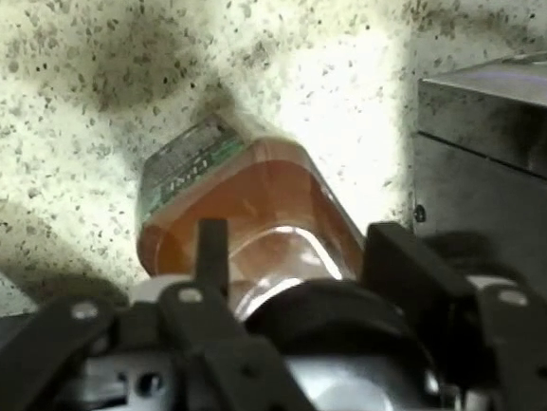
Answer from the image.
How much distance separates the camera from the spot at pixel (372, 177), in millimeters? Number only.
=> 371
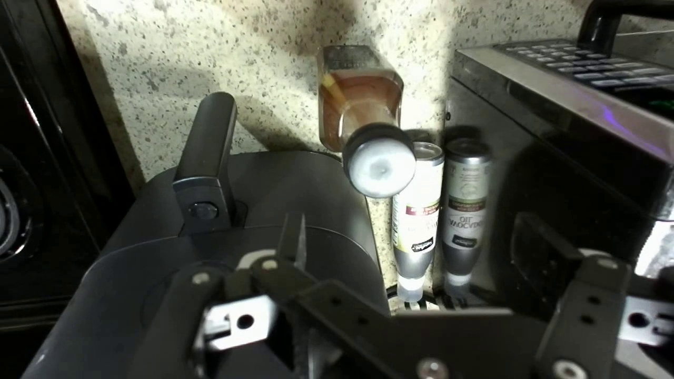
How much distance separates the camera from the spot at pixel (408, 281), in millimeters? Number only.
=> 488
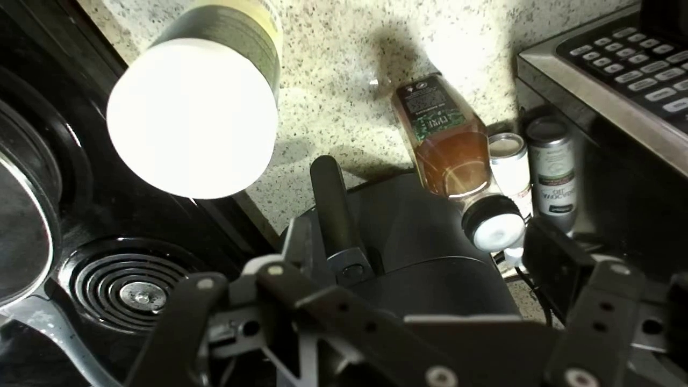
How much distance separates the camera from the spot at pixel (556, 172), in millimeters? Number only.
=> 463
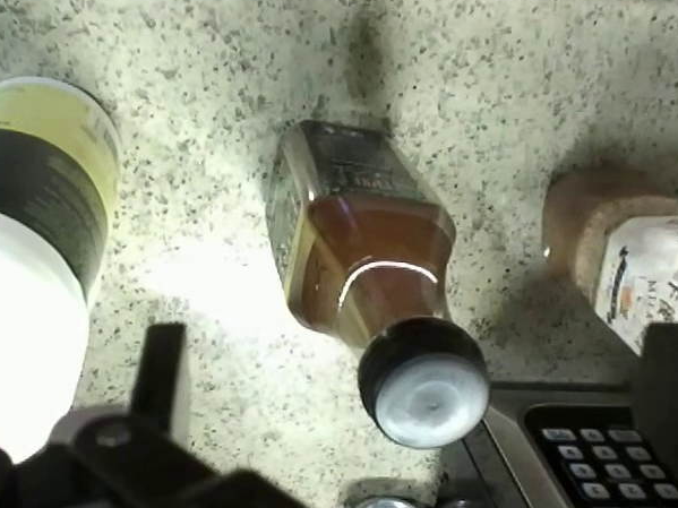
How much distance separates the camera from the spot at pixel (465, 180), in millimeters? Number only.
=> 471
